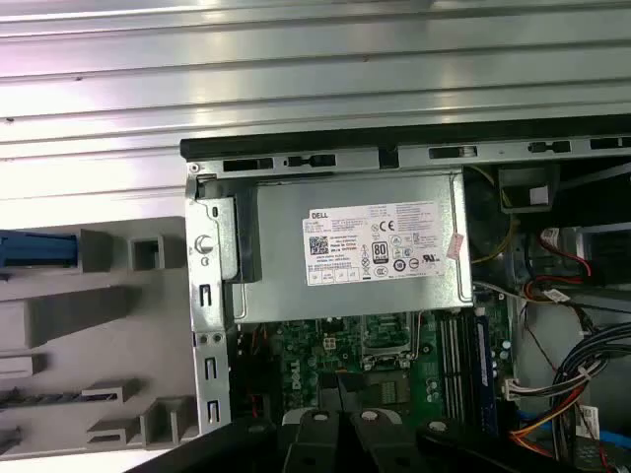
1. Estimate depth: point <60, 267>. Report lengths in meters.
0.317 m
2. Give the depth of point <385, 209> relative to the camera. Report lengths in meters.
0.220 m
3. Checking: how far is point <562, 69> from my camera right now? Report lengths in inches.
15.5 in
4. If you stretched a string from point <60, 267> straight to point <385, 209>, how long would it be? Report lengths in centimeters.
26.8 cm
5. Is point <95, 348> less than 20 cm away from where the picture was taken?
no
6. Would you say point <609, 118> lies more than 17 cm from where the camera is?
yes
